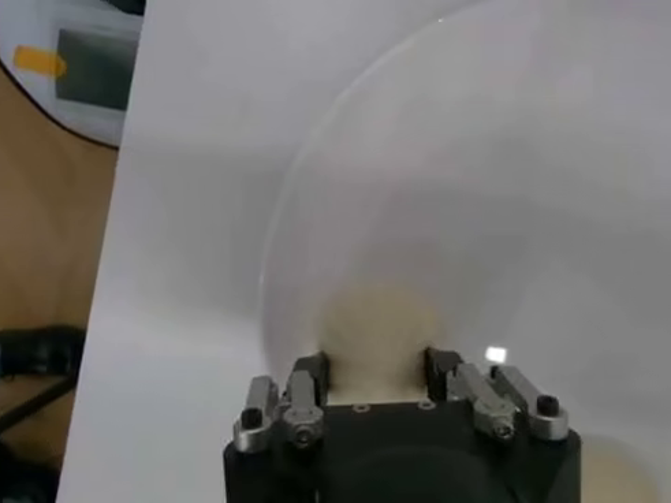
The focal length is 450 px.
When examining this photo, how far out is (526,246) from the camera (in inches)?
9.22

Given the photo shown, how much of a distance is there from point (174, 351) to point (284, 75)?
165 mm

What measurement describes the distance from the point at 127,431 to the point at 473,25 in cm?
28.6

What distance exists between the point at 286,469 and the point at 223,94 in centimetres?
19.7

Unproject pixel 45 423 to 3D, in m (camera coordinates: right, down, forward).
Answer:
(-0.687, 0.407, 1.081)

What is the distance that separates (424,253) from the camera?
0.239 metres

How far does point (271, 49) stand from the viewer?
24.9 cm

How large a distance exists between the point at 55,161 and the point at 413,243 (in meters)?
1.080

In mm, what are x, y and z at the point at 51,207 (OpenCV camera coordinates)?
(-651, -101, 1055)

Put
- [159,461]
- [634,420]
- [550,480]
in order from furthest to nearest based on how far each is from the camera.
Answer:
[159,461], [634,420], [550,480]

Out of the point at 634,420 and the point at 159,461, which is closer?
the point at 634,420

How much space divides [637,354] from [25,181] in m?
1.227

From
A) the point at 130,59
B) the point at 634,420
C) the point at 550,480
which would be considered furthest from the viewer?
the point at 130,59

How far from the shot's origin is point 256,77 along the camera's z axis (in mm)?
250

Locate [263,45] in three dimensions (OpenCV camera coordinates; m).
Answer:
(-0.040, -0.112, 0.250)

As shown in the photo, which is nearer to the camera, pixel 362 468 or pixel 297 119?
pixel 362 468

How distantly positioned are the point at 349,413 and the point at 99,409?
0.175m

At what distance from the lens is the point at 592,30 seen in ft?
0.716

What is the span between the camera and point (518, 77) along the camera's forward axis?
225 millimetres

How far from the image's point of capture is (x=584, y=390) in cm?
23.2

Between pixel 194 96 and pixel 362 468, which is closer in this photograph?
pixel 362 468

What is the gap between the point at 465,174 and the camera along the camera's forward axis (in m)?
0.235

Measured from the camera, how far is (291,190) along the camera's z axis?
0.237 meters
